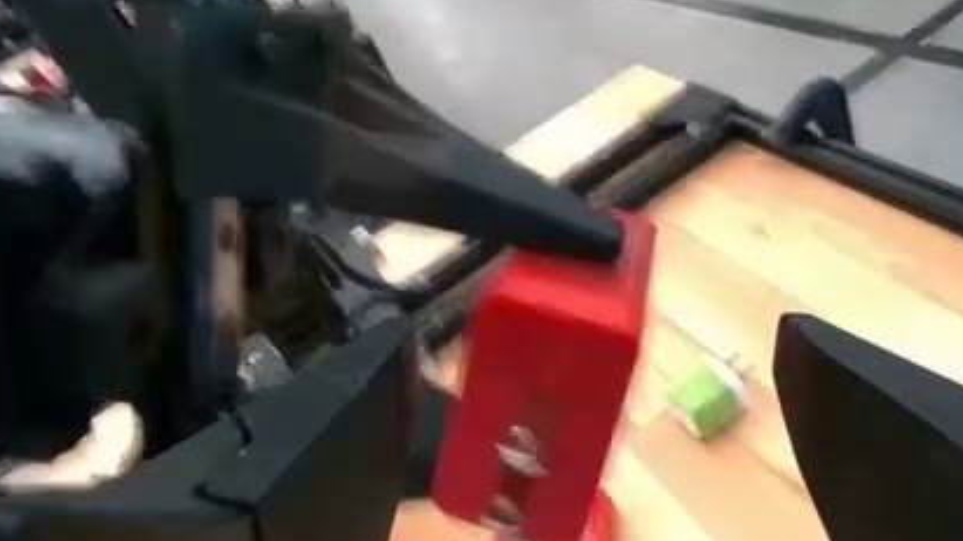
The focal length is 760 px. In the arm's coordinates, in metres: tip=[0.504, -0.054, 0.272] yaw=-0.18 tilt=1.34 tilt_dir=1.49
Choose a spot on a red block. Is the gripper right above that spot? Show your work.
Red block: at (561, 310)
Where the gripper would land: below the image
Gap right in the image: about -0.007 m
Gap up in the image: about 0.011 m
Image right, in the arm's axes = (cos(yaw), sin(yaw)) = (cos(-0.18), sin(-0.18)) = (0.984, -0.179)
Image up, in the arm's axes = (-sin(yaw), cos(yaw)) = (0.179, 0.984)
Move = gap right * image right + gap up * image up = -0.007 * (0.984, -0.179) + 0.011 * (0.179, 0.984) = (-0.005, 0.012) m
Goal = tip + move = (0.504, -0.054) + (-0.005, 0.012) = (0.499, -0.042) m
Length of the move = sqrt((-0.005)^2 + 0.012^2) = 0.013 m
Lined up (within 0.02 m)? 0.013 < 0.02, so yes
